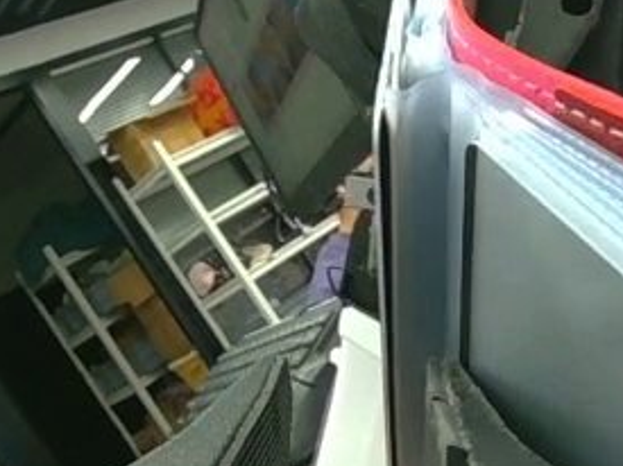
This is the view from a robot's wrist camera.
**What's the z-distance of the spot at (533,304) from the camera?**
about 11.9 cm

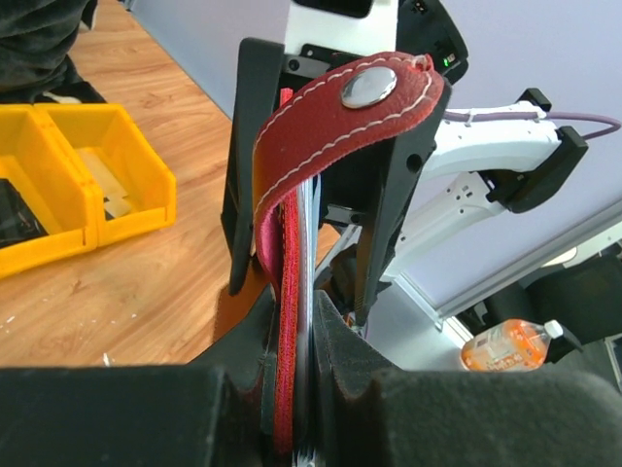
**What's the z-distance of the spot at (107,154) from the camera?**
about 59.6 cm

